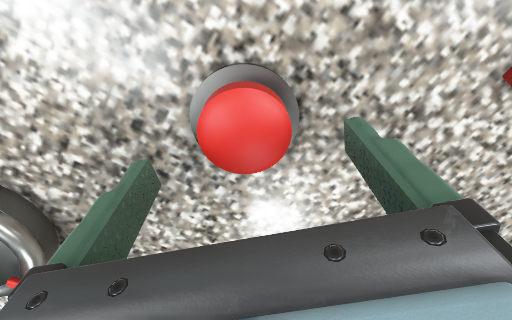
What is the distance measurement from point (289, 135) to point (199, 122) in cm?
5.3

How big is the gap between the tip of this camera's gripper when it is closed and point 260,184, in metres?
0.060

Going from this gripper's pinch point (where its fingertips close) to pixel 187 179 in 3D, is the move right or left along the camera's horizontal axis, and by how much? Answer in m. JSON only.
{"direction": "left", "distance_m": 0.047}

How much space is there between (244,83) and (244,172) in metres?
0.054

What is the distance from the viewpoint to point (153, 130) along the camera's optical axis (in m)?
0.181

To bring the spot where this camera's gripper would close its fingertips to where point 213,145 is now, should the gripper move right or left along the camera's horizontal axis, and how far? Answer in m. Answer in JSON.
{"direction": "left", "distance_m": 0.020}

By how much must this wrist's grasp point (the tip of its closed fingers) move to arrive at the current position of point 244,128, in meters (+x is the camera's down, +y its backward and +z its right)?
(-0.015, 0.003, -0.001)

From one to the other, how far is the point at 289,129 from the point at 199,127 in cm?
5.2

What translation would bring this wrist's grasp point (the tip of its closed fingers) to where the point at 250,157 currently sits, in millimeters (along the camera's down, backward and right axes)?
(2, -7, 2)

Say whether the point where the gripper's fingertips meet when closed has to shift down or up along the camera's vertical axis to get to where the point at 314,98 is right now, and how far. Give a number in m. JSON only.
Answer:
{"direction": "up", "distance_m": 0.037}

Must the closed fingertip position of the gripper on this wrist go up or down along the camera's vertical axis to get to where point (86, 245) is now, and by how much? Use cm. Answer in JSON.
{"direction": "down", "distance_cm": 3.5}

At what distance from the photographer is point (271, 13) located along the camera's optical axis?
147 millimetres

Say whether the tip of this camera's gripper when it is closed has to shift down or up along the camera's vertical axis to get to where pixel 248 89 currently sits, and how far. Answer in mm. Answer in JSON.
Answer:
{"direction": "up", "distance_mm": 35}

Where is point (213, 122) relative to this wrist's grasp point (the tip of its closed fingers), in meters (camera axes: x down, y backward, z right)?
(-0.018, 0.006, -0.018)

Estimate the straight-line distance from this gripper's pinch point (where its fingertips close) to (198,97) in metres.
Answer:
0.049

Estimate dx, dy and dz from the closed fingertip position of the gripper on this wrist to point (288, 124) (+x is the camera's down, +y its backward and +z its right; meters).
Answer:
(-0.017, 0.000, 0.024)

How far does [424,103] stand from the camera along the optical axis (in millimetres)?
177

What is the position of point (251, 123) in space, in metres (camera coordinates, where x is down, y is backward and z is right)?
(-0.020, -0.148, -0.003)

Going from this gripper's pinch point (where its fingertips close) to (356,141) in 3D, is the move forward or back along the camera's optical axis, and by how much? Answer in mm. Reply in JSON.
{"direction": "back", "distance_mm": 25}

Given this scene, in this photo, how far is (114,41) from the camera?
5.96 inches
